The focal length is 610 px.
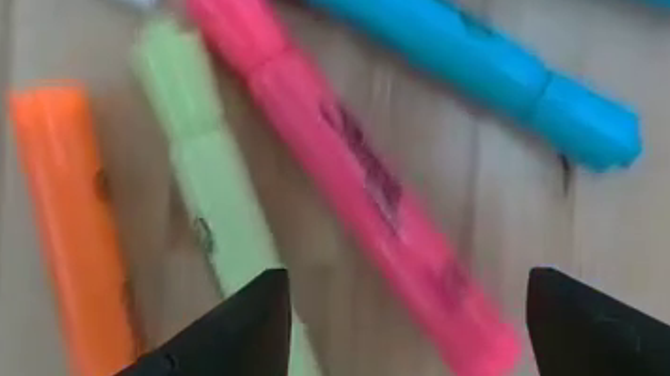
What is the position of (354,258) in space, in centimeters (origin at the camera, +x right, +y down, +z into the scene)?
(0.5, 1.8, 16.0)

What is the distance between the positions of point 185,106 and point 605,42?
0.355ft

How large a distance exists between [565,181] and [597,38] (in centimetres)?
3.8

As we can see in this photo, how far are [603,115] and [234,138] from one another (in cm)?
9.1

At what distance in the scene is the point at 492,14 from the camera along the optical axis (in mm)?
157

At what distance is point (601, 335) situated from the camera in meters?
0.079

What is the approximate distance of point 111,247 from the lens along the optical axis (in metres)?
0.149

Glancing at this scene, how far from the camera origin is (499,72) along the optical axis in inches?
5.58

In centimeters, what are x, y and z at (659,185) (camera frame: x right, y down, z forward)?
(8.6, -0.1, 15.9)

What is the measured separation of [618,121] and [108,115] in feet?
0.414

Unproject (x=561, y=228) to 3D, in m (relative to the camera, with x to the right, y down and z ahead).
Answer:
(0.060, 0.011, 0.159)

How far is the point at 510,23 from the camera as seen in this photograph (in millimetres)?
157

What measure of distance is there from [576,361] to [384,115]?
0.285ft

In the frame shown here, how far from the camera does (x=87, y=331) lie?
14.6 centimetres

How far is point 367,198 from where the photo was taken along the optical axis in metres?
0.144

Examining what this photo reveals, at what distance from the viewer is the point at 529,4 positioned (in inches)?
6.18

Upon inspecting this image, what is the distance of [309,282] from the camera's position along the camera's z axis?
0.160 metres

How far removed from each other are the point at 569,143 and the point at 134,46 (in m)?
0.111
